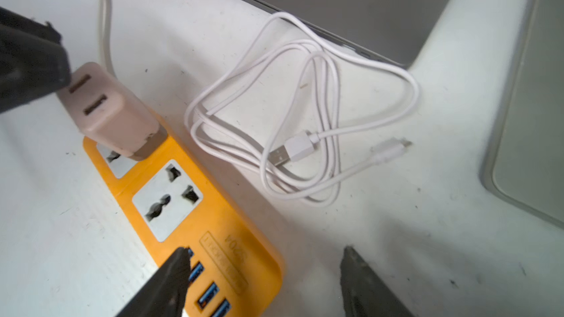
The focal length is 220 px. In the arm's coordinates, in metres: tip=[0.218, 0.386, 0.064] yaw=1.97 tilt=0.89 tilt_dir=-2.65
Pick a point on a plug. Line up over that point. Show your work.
Plug: pixel (112, 118)
Where the gripper would land: (268, 255)
Gap right in the picture ≈ -0.074 m
Gap up in the picture ≈ 0.058 m
Picture right, in the arm's axes = (cos(yaw), sin(yaw)) = (cos(1.97), sin(1.97)) = (-0.389, 0.921)
Picture up, in the arm's axes = (-sin(yaw), cos(yaw)) = (-0.921, -0.389)
Move = gap right × picture right + gap up × picture up = -0.074 × (-0.389, 0.921) + 0.058 × (-0.921, -0.389) = (-0.025, -0.091) m
New position = tip + move = (0.218, 0.386) + (-0.025, -0.091) = (0.193, 0.295) m
Length of the move = √((-0.025)² + (-0.091)²) = 0.094 m
Lined up to begin with (within 0.02 m)? 0.094 ≥ 0.02, so no
